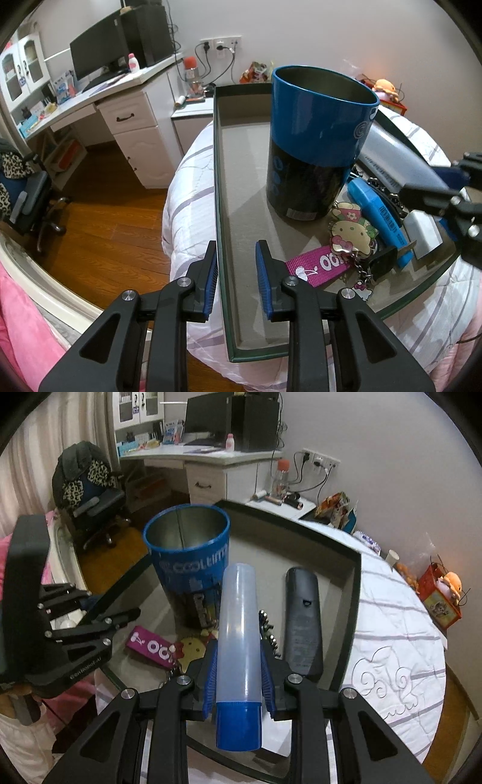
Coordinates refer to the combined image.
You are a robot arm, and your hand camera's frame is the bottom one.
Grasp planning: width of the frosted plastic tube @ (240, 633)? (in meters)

0.026

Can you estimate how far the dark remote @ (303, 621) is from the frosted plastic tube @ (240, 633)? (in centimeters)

10.2

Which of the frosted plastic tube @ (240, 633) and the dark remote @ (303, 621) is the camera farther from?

dark remote

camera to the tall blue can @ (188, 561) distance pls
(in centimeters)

10.9

